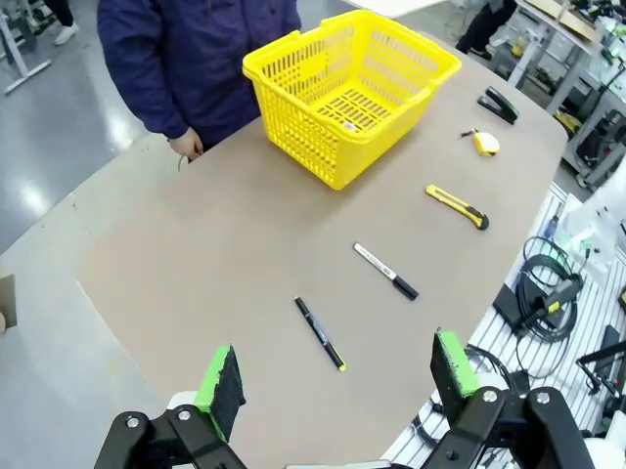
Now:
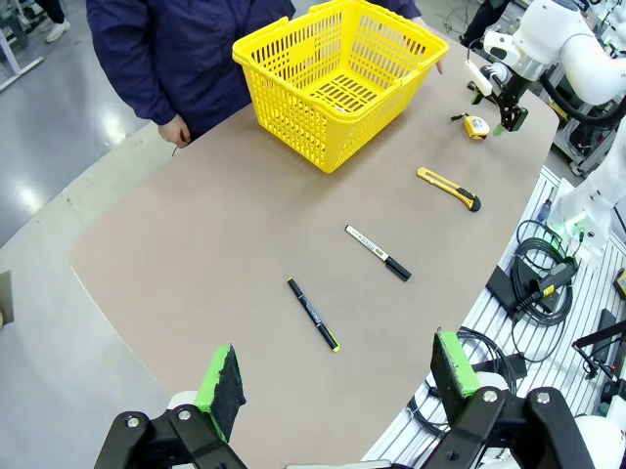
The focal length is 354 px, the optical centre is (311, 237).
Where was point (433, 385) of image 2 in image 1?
[437, 399]
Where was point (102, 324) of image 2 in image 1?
[106, 331]
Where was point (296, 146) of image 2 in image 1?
[305, 161]
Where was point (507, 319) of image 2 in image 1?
[511, 335]
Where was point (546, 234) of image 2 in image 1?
[552, 250]
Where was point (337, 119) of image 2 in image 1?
[349, 139]
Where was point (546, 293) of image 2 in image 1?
[551, 310]
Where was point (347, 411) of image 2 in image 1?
[352, 429]
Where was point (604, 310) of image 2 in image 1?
[608, 326]
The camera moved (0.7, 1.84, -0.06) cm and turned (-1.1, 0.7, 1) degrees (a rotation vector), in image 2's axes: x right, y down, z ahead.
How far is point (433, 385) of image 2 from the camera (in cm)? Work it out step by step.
In image 1: (437, 399)
Lens distortion: too large to triangulate
Depth by eye ≈ 62.2 cm
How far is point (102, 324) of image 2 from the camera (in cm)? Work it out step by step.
In image 1: (106, 331)
Lens distortion: too large to triangulate
Depth by eye ≈ 129.2 cm
